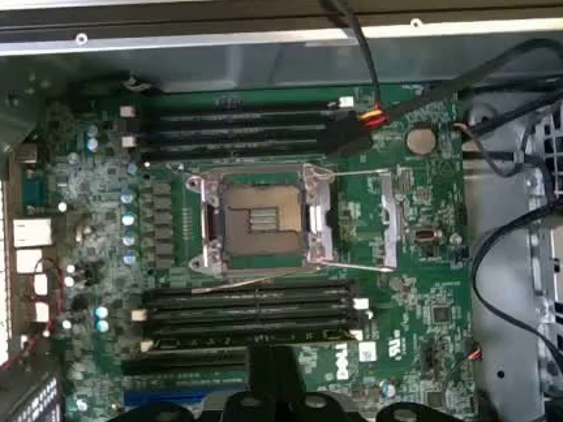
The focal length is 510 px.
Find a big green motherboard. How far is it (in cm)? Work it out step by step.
Position in the image: (211, 237)
Edge pixels: (58, 264), (467, 247)
Size in pixels = √((467 − 58)² + (264 − 247)²) = 409 px
Physical size ≈ 28.3 cm
Depth = focal length × physical size / size in pixels = 510 × 28.3 / 409 = 35.3 cm
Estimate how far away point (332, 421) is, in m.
0.100
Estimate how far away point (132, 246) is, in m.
0.353
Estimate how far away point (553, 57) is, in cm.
28.8
